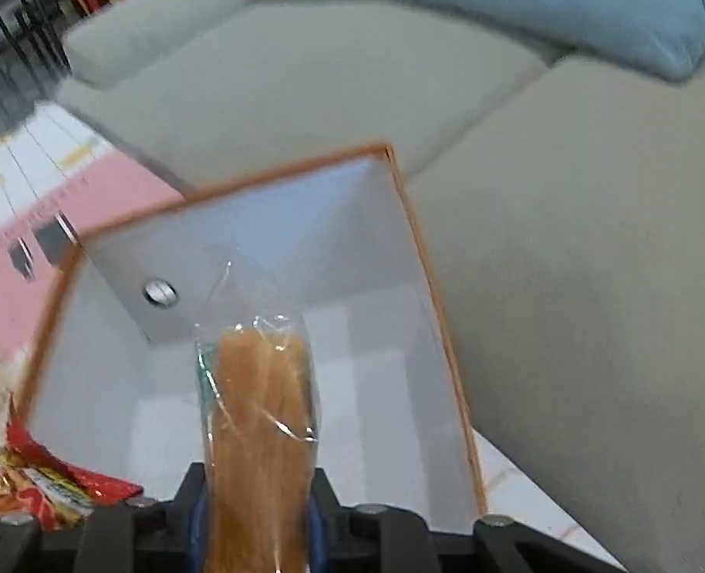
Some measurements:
- distance camera to the spot at pixel (554, 516): 27 cm.
- the spot at pixel (321, 163) observed depth: 34 cm.
- depth to the spot at pixel (277, 471): 12 cm.
- measured distance the spot at pixel (321, 163) to the spot at pixel (298, 125): 28 cm.
- measured distance the spot at pixel (362, 291) to the spot at pixel (554, 516): 20 cm.
- distance the spot at pixel (144, 446) to the spot at pixel (372, 305): 18 cm.
